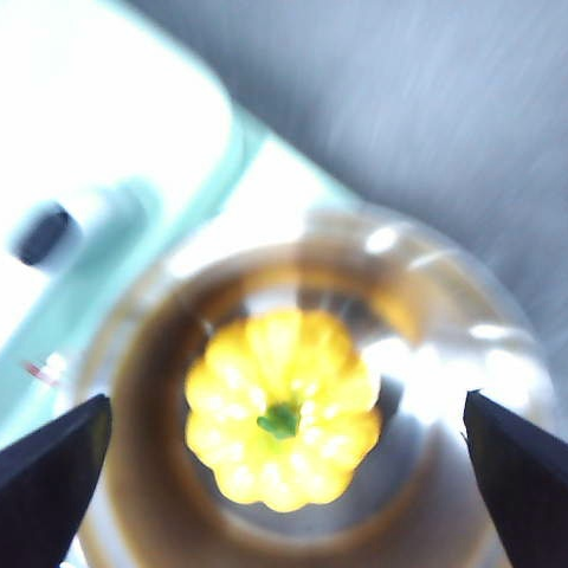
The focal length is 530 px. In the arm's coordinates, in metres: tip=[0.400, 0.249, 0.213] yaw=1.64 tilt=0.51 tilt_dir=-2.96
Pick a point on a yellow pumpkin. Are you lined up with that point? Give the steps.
Yellow pumpkin: pixel (282, 424)
Spot straight below the gripper: (299, 388)
Error right in the image ≈ -0.006 m
Error up in the image ≈ -0.014 m
Image right, in the arm's axes = (cos(yaw), sin(yaw)) = (cos(1.64), sin(1.64)) = (-0.069, 0.998)
Image up, in the arm's axes = (-sin(yaw), cos(yaw)) = (-0.998, -0.069)
Move = error right × image right + error up × image up = -0.006 × (-0.069, 0.998) + (-0.014) × (-0.998, -0.069) = (0.014, -0.005) m
Target = tip + move = (0.400, 0.249) + (0.014, -0.005) = (0.414, 0.244) m
Distance to move = √(0.014² + (-0.005)²) = 0.015 m
Lined up (within 0.02 m)? 0.015 < 0.02, so yes
